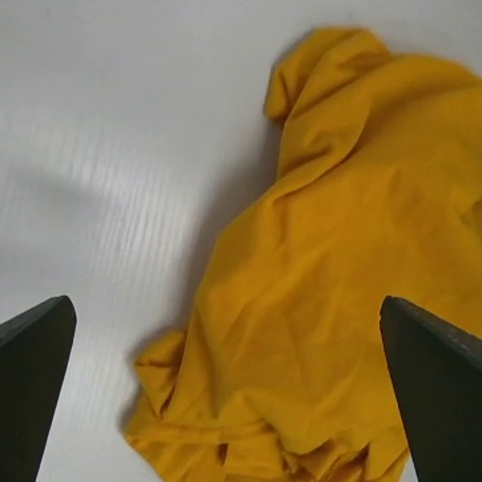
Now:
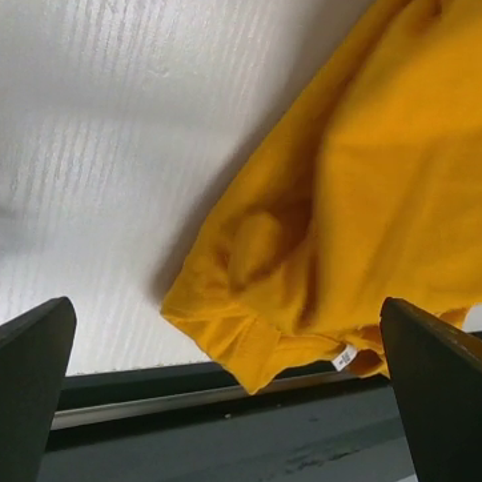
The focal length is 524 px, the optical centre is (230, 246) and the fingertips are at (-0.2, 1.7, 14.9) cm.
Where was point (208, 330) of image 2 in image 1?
[164, 457]
